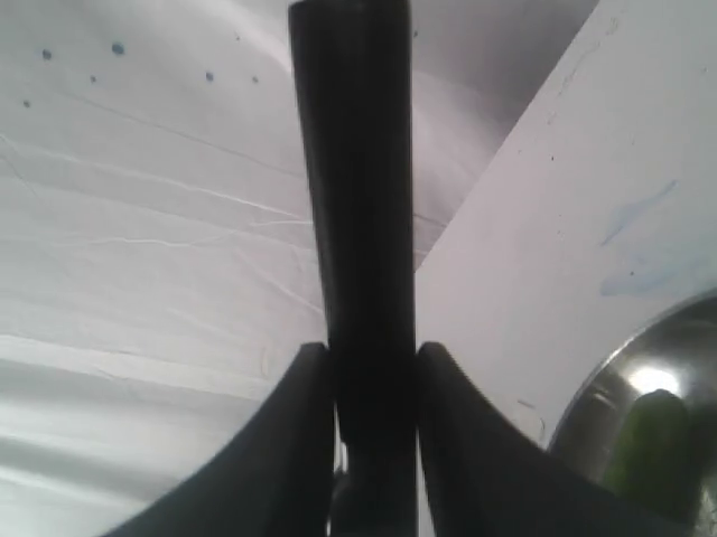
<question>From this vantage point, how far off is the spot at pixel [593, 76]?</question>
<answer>The spot at pixel [593, 76] sits about 38.8 cm away.</answer>
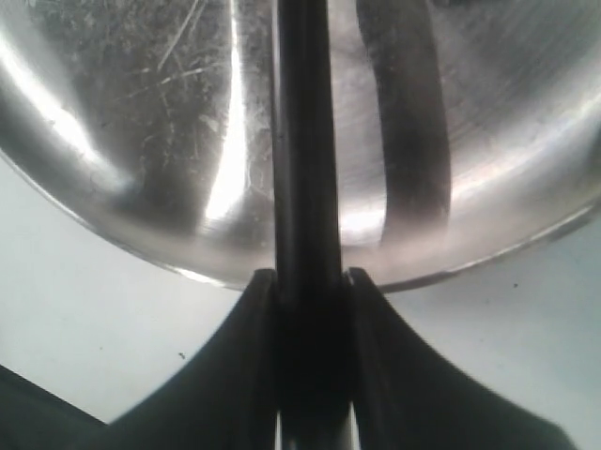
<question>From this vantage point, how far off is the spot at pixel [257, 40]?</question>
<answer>The spot at pixel [257, 40] sits about 13.8 cm away.</answer>
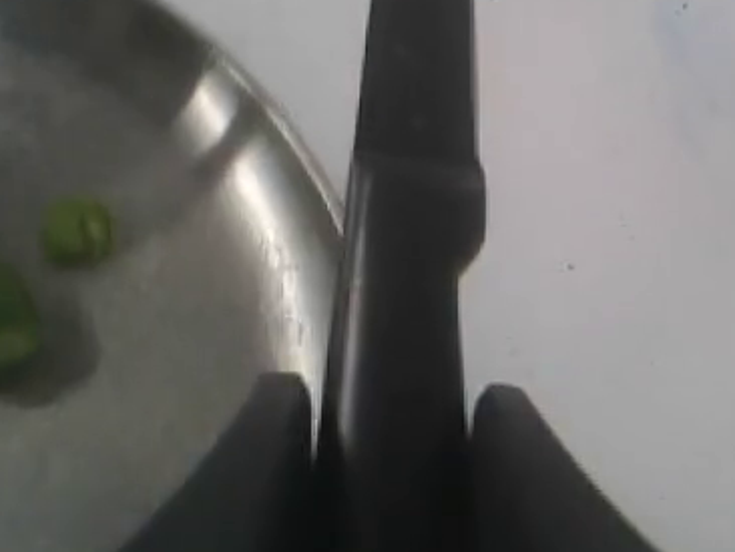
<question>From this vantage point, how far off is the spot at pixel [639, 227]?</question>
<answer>The spot at pixel [639, 227] sits about 29.9 cm away.</answer>
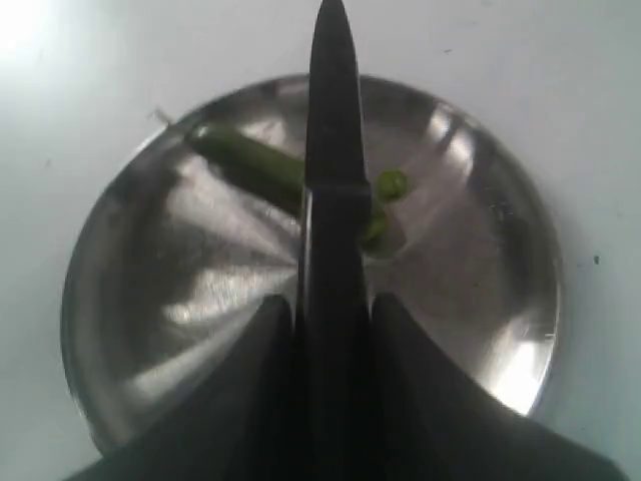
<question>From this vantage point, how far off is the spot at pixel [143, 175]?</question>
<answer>The spot at pixel [143, 175] sits about 33.3 cm away.</answer>
